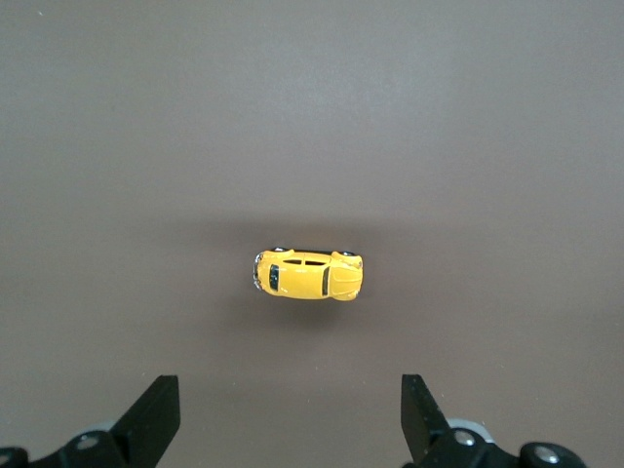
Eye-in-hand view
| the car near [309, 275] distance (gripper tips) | 198 mm |
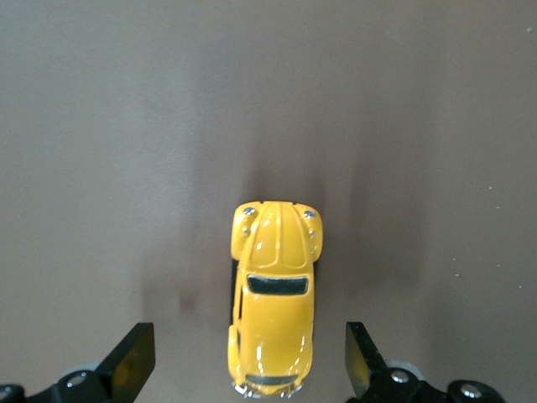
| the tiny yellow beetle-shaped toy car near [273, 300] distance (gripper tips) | 24 mm |
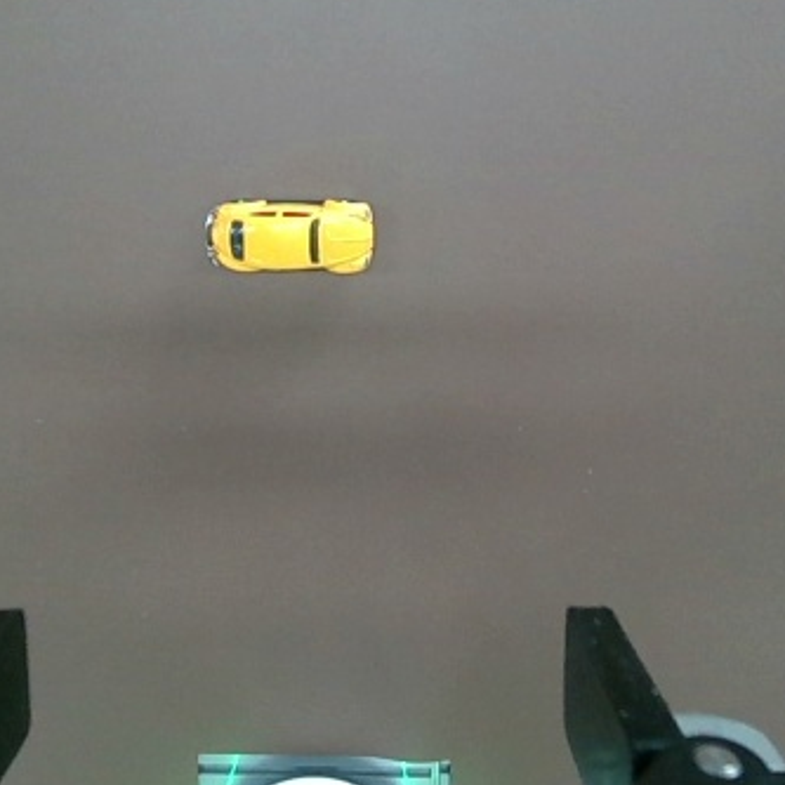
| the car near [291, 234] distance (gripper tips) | 429 mm |
